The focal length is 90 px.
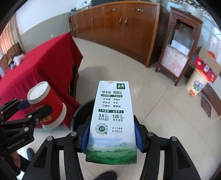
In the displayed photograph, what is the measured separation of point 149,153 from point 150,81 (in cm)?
79.9

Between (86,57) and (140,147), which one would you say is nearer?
(140,147)

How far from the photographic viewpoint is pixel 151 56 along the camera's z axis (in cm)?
76.7

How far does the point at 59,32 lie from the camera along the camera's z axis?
1758 millimetres

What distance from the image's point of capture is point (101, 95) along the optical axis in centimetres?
12.3

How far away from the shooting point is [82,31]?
4.612 feet

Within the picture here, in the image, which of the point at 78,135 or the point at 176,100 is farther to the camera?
the point at 176,100

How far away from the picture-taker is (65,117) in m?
0.326

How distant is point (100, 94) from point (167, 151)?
11.3 centimetres

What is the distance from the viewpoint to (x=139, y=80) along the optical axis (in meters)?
0.759

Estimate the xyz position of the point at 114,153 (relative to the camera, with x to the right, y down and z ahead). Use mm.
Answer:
(2, 60, 74)

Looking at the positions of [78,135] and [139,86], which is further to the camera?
[139,86]

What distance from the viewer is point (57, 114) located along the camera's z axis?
13.4cm

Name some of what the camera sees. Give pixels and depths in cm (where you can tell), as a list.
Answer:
- shoe (106, 176)
- tub (53, 101): 12.4 cm
- tall green-and-white milk carton (112, 117): 10.1 cm

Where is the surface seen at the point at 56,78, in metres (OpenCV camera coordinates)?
(-0.218, -0.067, 0.278)

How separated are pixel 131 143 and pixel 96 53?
124.0 centimetres

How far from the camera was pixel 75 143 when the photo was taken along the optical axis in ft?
0.216

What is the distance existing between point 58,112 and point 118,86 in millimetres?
122
